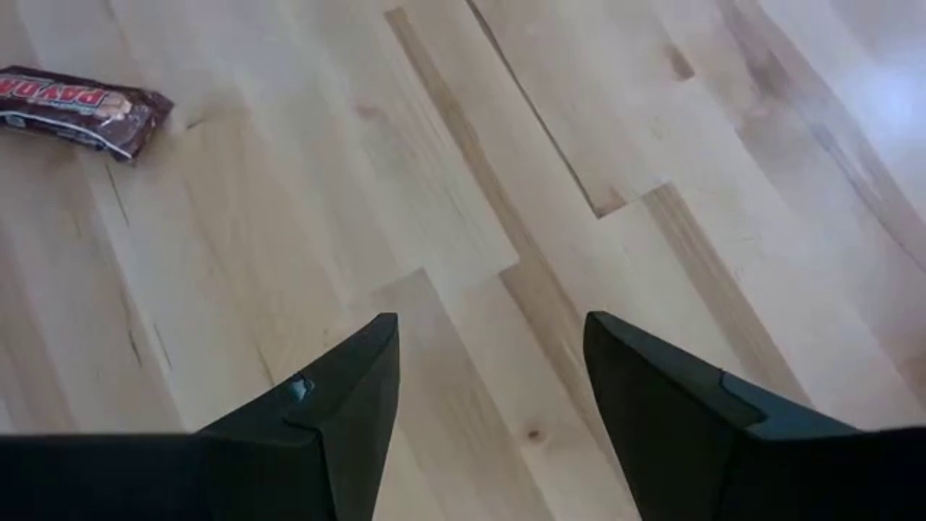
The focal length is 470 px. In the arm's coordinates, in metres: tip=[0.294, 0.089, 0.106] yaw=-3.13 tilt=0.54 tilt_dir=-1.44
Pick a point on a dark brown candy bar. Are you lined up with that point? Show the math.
Dark brown candy bar: pixel (104, 116)
Going straight down, the gripper lands at: (501, 341)
Offset right in the image ≈ -0.188 m
Offset up in the image ≈ 0.106 m
Image right, in the arm's axes = (cos(yaw), sin(yaw)) = (cos(-3.13), sin(-3.13)) = (-1.000, -0.012)
Image up, in the arm's axes = (-sin(yaw), cos(yaw)) = (0.012, -1.000)
Move = offset right × image right + offset up × image up = -0.188 × (-1.000, -0.012) + 0.106 × (0.012, -1.000) = (0.189, -0.104) m
Target = tip + move = (0.294, 0.089) + (0.189, -0.104) = (0.483, -0.015) m
Length of the move = √(0.189² + (-0.104)²) = 0.216 m
Lined up (within 0.02 m)? 0.216 ≥ 0.02, so no
